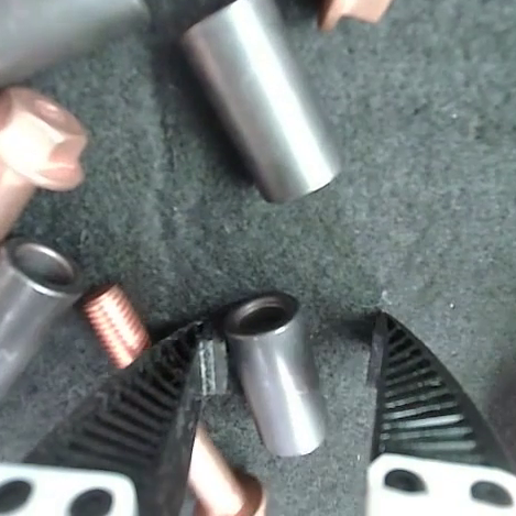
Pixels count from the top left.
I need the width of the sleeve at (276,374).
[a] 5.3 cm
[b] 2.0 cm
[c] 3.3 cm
[b] 2.0 cm
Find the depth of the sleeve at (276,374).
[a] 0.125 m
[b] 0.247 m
[a] 0.125 m
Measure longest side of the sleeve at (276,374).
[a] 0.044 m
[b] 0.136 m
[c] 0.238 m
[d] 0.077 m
[a] 0.044 m
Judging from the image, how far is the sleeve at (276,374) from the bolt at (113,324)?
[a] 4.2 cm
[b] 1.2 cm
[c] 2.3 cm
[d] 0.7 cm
[a] 4.2 cm
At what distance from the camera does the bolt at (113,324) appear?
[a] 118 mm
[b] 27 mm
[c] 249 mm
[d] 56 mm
[a] 118 mm
